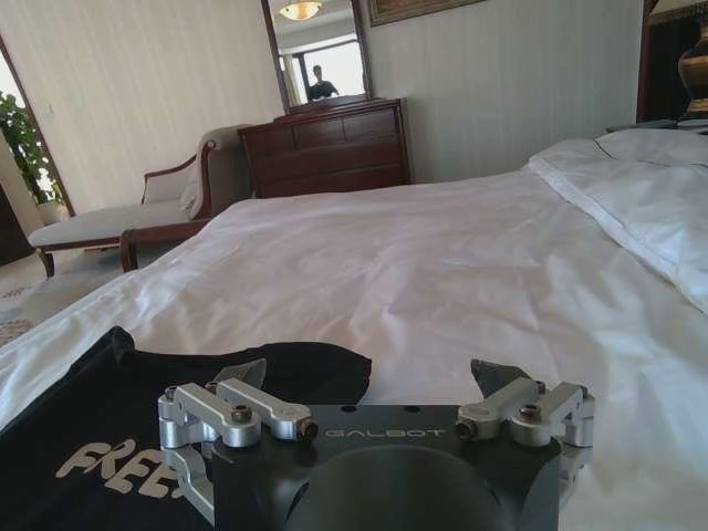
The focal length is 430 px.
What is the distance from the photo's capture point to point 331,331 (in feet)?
2.085

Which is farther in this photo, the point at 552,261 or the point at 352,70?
the point at 352,70

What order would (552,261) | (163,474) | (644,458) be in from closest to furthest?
(644,458), (163,474), (552,261)

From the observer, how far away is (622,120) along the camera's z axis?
2.980 meters

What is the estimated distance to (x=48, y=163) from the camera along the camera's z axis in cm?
409.9

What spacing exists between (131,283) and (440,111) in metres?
2.784

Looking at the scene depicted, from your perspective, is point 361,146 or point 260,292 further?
point 361,146

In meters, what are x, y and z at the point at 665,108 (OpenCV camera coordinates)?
(2.062, -1.044, 2.790)

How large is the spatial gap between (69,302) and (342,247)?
274.8 centimetres

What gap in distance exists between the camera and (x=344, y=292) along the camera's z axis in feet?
2.411

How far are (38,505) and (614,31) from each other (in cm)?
364.0

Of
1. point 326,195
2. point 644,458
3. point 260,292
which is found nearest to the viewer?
point 644,458

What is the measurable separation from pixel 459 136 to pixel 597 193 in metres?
2.555

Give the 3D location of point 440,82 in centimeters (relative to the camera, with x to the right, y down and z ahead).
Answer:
(67.4, -136.6, 315.0)

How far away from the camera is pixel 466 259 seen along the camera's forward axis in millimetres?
762

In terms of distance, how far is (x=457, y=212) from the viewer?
1042mm

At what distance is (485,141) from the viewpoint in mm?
3238

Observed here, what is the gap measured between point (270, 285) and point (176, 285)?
0.228 m

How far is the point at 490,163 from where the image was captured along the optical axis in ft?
10.784

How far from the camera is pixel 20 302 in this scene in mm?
3133

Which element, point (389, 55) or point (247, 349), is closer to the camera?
point (247, 349)

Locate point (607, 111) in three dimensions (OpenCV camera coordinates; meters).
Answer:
(1.814, -1.107, 3.000)

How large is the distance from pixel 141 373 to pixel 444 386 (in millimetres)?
395
